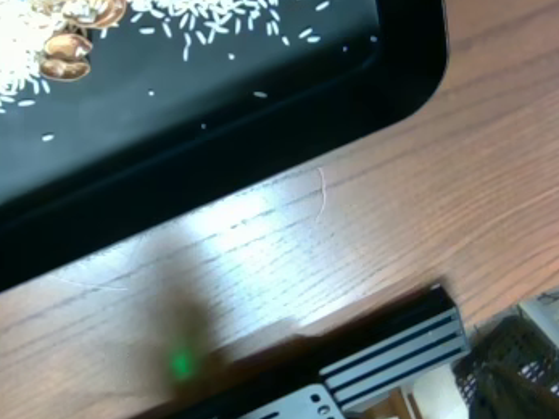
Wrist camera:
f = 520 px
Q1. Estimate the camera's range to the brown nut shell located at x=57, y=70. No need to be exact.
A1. 0.23 meters

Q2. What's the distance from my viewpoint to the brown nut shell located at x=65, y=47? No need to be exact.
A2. 0.22 meters

